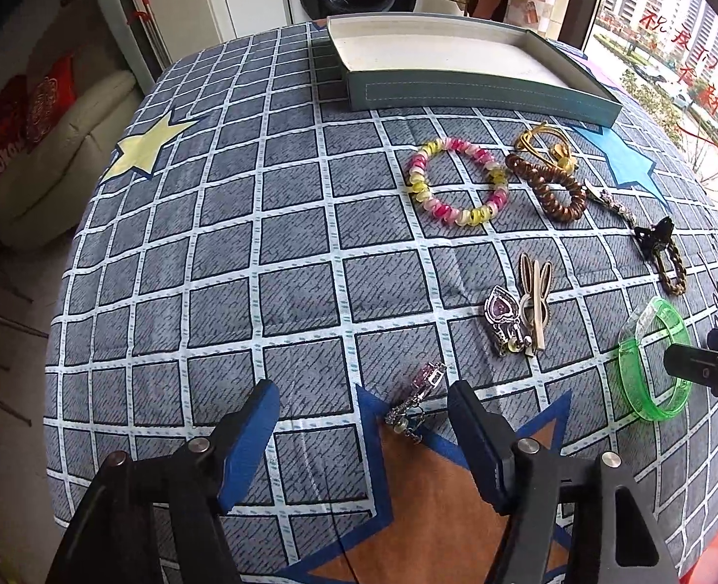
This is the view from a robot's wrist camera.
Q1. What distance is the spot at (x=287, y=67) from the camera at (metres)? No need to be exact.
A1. 0.26

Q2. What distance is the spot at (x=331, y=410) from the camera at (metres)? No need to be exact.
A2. 0.12

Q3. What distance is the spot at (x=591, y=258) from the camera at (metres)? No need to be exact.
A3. 0.15

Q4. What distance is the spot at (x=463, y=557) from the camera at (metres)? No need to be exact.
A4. 0.09

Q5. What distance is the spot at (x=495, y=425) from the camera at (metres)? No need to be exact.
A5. 0.08

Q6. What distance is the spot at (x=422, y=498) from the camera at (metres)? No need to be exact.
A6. 0.11

